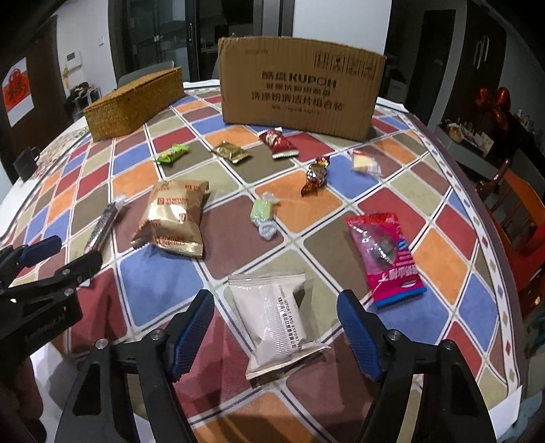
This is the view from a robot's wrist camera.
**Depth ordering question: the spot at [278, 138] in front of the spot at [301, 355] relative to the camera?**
No.

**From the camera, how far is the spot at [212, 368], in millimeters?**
111 mm.

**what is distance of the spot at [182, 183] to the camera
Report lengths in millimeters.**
175 mm.

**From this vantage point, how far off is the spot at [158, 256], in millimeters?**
161 mm.

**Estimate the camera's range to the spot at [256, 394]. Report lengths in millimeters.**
103 mm.

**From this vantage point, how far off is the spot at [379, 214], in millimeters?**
172 mm.

